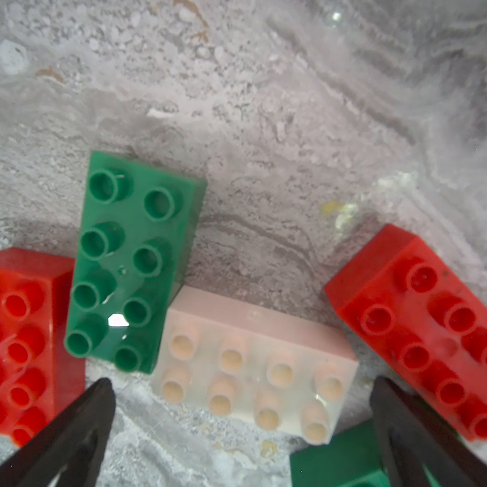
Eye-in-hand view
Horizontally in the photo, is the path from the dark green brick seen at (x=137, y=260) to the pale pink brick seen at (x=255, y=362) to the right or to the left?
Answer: right
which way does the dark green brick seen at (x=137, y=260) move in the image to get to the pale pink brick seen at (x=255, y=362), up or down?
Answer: down
